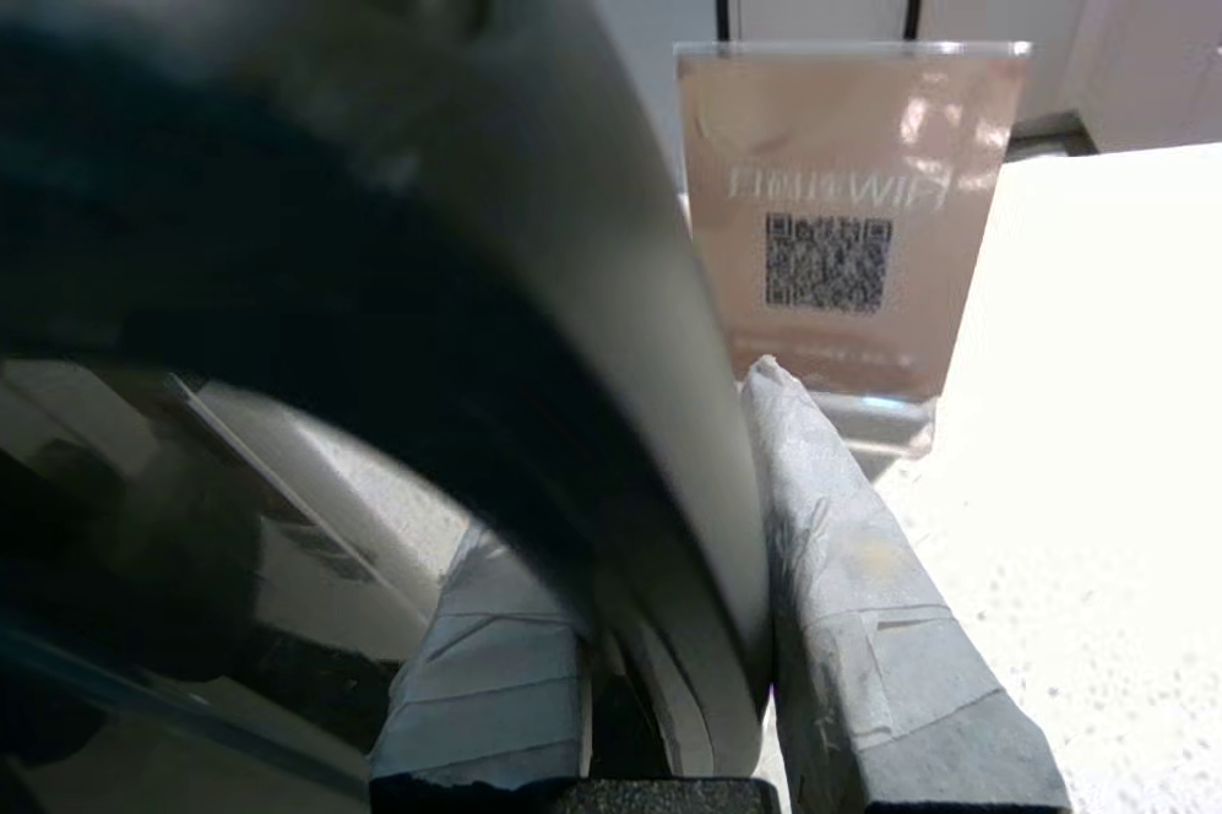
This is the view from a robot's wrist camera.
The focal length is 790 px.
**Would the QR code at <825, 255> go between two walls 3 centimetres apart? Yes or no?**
no

